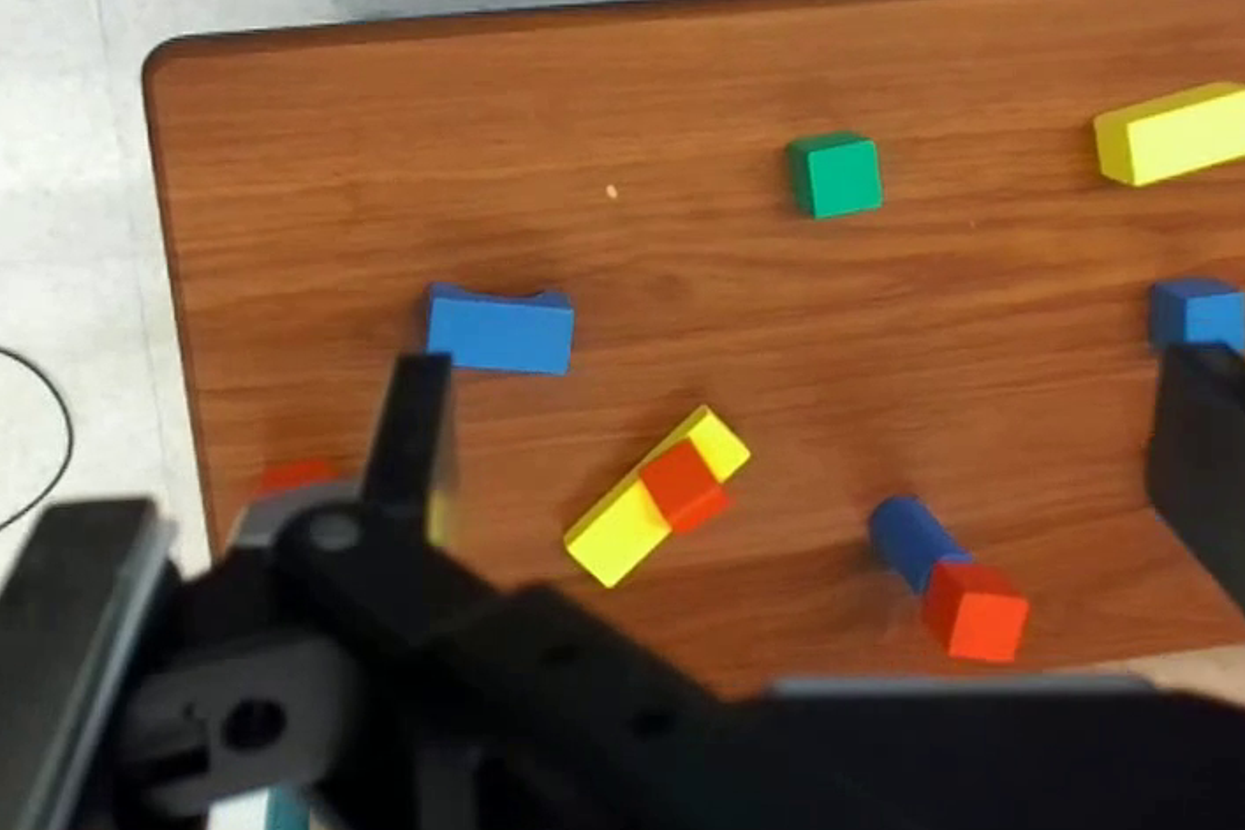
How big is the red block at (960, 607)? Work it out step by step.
Real size ≈ 4.2 cm
Endpoints: (923, 596), (1022, 626)
Size in the image = √((1022 − 923)² + (626 − 596)²) = 103 px
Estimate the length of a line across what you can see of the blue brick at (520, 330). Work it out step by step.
Real size ≈ 6.2 cm
Endpoints: (429, 325), (572, 334)
Size in the image = √((572 − 429)² + (334 − 325)²) = 143 px
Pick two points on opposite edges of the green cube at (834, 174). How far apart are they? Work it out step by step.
Real size ≈ 3.7 cm
Endpoints: (793, 181), (878, 167)
Size in the image = √((878 − 793)² + (181 − 167)²) = 86 px
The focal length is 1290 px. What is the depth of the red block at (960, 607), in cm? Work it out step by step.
Distance from the camera = focal length × real size ÷ size in the image = 1290 × 4.2 ÷ 103 = 52.6 cm
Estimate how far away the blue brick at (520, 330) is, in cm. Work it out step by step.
Distance from the camera = focal length × real size ÷ size in the image = 1290 × 6.2 ÷ 143 = 55.9 cm
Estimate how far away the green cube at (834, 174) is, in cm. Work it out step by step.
Distance from the camera = focal length × real size ÷ size in the image = 1290 × 3.7 ÷ 86 = 55.5 cm
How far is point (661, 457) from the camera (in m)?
0.592
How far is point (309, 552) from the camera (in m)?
0.110
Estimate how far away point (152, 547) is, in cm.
11.0
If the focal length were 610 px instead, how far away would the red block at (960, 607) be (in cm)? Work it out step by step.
Distance from the camera = focal length × real size ÷ size in the image = 610 × 4.2 ÷ 103 = 24.9 cm
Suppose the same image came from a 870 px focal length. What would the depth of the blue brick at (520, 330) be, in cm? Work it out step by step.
Distance from the camera = focal length × real size ÷ size in the image = 870 × 6.2 ÷ 143 = 37.7 cm
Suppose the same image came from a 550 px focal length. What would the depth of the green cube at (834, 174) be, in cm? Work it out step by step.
Distance from the camera = focal length × real size ÷ size in the image = 550 × 3.7 ÷ 86 = 23.7 cm
